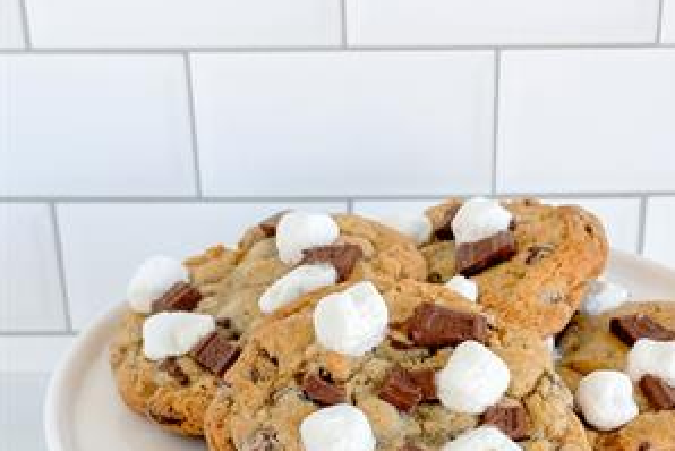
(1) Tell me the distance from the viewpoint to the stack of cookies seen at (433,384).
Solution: Estimated at 63 cm.
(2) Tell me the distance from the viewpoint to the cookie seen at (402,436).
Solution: Estimated at 63 cm.
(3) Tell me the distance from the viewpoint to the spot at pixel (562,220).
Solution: Estimated at 71 cm.
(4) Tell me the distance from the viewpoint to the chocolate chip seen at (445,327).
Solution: Estimated at 64 cm.
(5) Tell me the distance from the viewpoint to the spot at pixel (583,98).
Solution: Estimated at 81 cm.
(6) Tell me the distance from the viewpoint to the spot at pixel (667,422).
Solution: Estimated at 66 cm.
